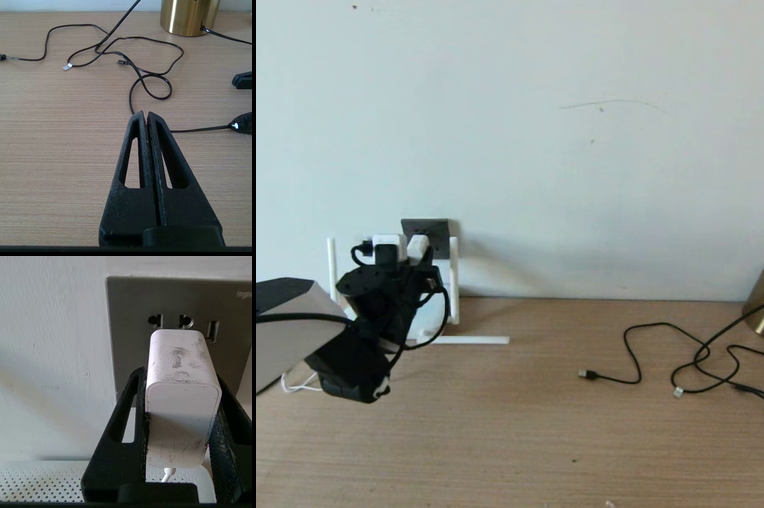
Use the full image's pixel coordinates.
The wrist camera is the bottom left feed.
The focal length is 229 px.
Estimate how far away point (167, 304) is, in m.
0.130
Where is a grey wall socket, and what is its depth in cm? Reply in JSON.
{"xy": [186, 302], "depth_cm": 13.0}
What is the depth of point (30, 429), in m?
0.200
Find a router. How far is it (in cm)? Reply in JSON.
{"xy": [36, 480], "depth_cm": 19.7}
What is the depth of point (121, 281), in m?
0.124
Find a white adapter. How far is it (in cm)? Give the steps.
Location: (181, 395)
Endpoints: (145, 404), (219, 404)
Size in the image = 219 - 145 = 74 px
Actual size ≈ 3.1 cm
Depth = focal length * actual size / size in the image = 229 * 3.1 / 74 = 9.6 cm
